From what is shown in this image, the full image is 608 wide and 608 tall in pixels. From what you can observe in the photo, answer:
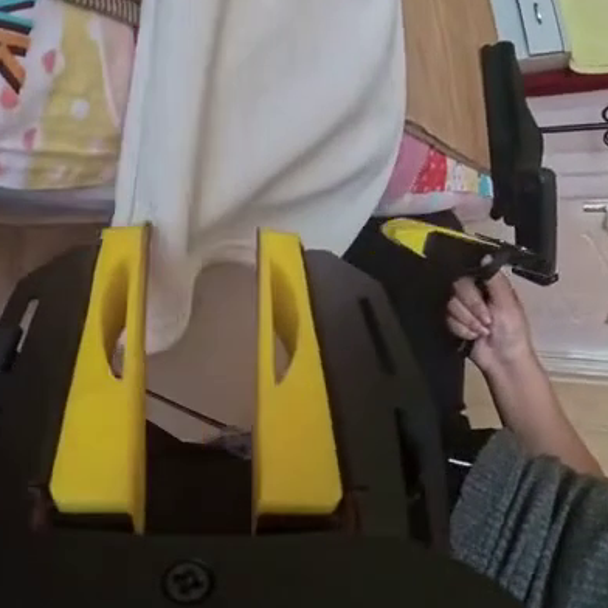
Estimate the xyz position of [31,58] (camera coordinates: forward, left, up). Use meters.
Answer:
(0.124, 0.098, 0.091)

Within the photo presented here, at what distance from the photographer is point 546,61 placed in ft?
6.081

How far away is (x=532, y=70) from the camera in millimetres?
1967

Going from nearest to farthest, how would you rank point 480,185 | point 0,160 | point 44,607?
point 44,607, point 0,160, point 480,185

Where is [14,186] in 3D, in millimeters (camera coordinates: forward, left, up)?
(153, 122, 48)

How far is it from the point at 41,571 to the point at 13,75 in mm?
159

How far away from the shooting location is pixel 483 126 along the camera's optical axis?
2.845 feet

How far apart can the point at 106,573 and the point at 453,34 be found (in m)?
0.888

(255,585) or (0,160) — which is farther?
(0,160)

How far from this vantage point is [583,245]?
7.610 ft

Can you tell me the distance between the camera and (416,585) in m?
0.055

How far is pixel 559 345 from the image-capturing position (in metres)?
2.526

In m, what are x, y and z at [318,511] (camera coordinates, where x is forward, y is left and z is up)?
(0.068, -0.004, -0.033)

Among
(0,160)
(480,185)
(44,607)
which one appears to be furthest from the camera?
(480,185)

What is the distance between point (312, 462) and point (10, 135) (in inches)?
6.24

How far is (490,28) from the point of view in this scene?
1060 mm

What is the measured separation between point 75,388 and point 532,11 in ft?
8.194

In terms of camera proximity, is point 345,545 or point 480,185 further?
point 480,185

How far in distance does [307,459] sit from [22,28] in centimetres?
16.6

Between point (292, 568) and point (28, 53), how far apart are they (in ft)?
0.575

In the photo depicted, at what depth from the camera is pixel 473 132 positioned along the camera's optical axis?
0.780 metres

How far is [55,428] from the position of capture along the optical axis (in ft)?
0.219
